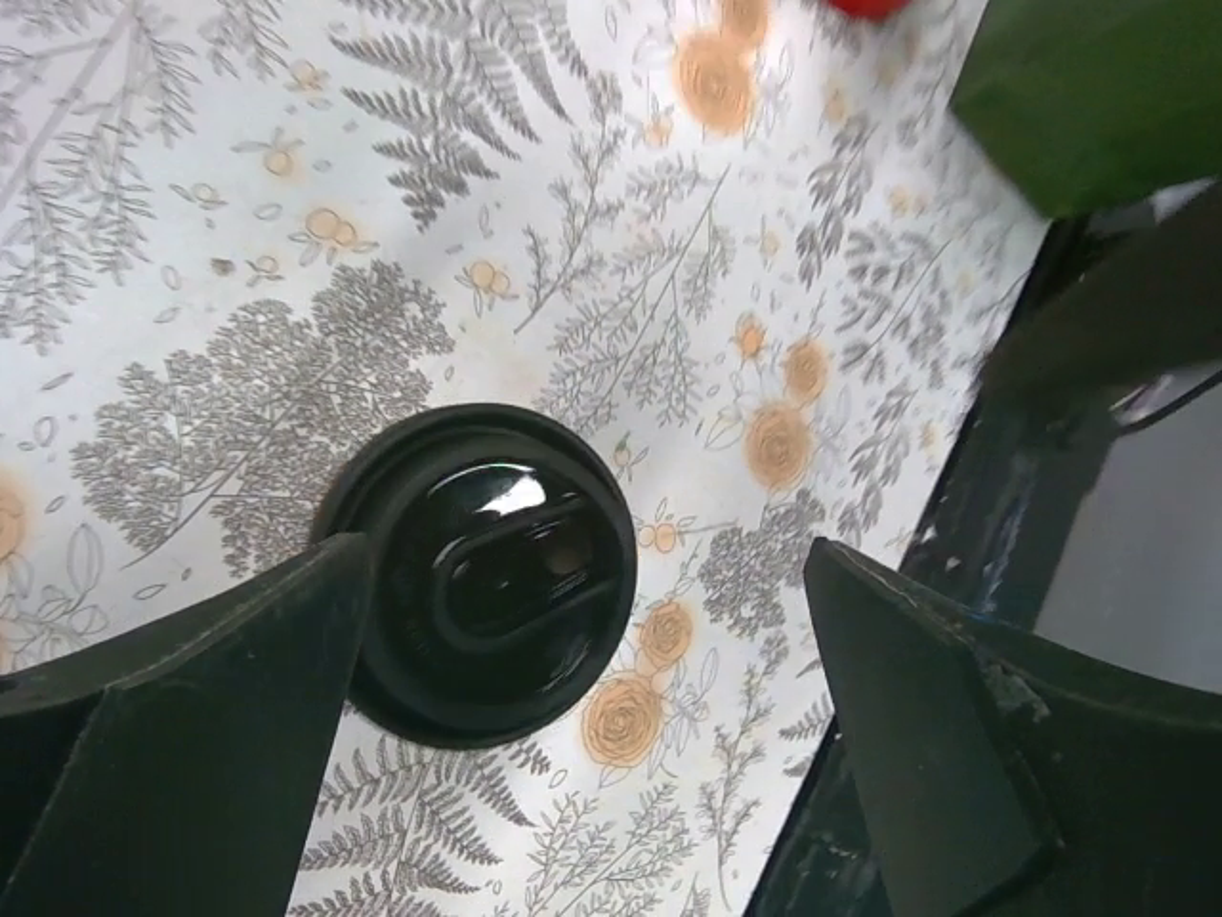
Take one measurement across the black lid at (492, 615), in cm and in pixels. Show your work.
Physical size ≈ 8.1 cm
Edge pixels: (441, 410), (522, 734)
Apparent size = √((522 - 441)² + (734 - 410)²) = 334 px
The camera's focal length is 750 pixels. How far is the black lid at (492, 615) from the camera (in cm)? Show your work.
Distance = focal length × physical size / apparent size = 750 × 8.1 / 334 = 18.2 cm
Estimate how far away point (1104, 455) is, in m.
0.510
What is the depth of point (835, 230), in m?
0.383
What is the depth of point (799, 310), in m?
0.370
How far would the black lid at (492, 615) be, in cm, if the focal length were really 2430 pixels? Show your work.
Distance = focal length × physical size / apparent size = 2430 × 8.1 / 334 = 58.9 cm
